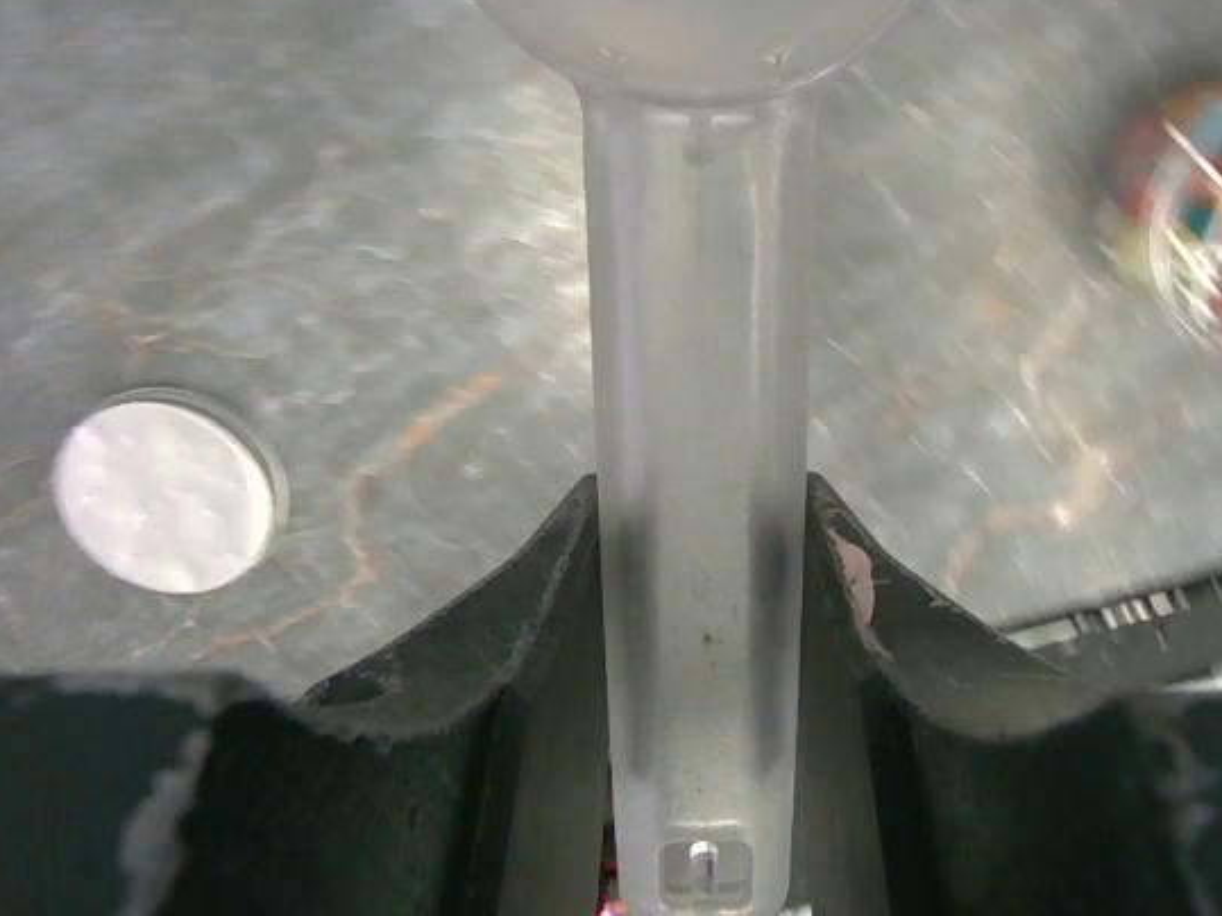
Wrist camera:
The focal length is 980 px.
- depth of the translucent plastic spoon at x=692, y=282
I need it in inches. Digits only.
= 4.2
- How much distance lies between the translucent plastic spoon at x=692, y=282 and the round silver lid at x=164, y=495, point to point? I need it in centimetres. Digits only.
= 34.5
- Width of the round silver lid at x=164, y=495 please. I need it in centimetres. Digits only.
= 8.3
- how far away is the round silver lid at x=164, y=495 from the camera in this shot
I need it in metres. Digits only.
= 0.375
